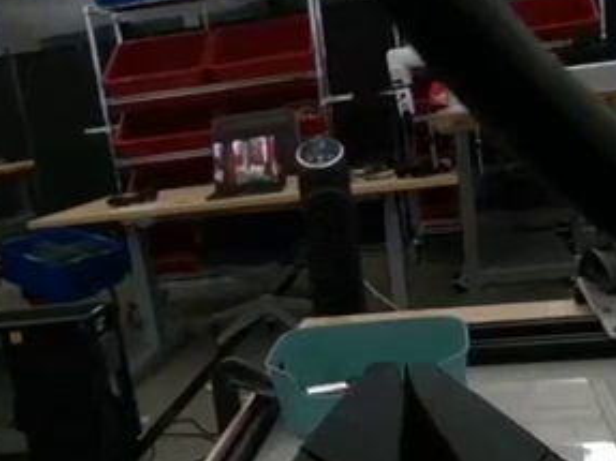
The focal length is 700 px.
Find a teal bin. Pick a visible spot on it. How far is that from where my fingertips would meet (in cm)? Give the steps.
Where the fingertips would meet: at (397, 395), depth ≈ 11.0 cm
Teal bin: at (320, 357), depth ≈ 59.8 cm
Forward = object depth - fingertip depth = 59.8 - 11.0 = 48.8 cm
Right of the fingertips ≈ -2.1 cm
Down from the fingertips ≈ 5.2 cm
Total distance = √(forward² + right² + down²) = √(48.8² + (-2.1)² + 5.2²) = 49.1 cm
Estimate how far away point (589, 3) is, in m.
3.348
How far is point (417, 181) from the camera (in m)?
2.651
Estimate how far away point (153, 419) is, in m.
2.672
